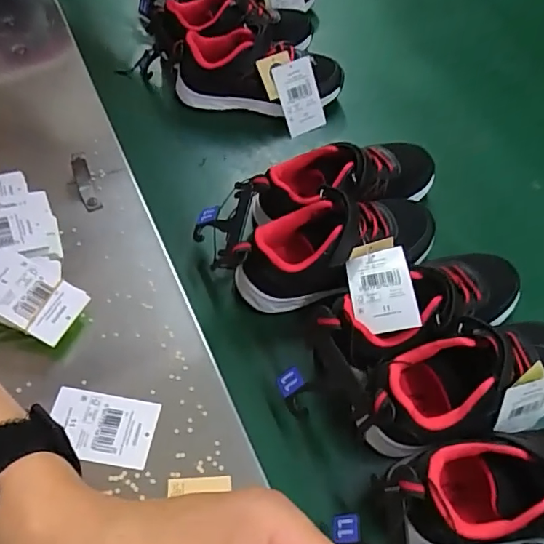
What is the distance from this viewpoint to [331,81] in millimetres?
583

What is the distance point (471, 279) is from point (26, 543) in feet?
1.235

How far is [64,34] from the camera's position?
64.9 centimetres

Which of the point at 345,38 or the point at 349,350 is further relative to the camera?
the point at 345,38

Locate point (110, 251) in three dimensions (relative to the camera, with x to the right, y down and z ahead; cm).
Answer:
(-14.6, -1.9, 45.9)

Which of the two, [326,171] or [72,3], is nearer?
[326,171]

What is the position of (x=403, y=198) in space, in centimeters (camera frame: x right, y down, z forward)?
(13.2, -7.4, 51.0)

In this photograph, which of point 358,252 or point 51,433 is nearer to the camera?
point 51,433

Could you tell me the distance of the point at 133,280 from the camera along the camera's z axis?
1.454 ft

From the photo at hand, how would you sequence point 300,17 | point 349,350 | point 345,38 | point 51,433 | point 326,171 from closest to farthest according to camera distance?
1. point 51,433
2. point 349,350
3. point 326,171
4. point 300,17
5. point 345,38

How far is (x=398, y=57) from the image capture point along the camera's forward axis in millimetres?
719

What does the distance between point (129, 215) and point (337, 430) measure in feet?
0.898

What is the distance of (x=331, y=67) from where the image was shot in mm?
591

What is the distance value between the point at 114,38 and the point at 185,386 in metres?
0.530

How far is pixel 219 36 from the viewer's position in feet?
1.904

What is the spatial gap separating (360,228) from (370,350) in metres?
0.108

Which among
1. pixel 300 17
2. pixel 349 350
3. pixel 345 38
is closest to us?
pixel 349 350

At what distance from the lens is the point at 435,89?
0.640 metres

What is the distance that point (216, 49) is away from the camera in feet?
1.893

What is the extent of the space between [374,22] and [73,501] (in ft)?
2.571

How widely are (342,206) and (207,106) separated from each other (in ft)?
0.823

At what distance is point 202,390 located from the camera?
39.4cm

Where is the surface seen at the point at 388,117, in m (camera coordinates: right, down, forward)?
(0.150, -0.198, 0.650)
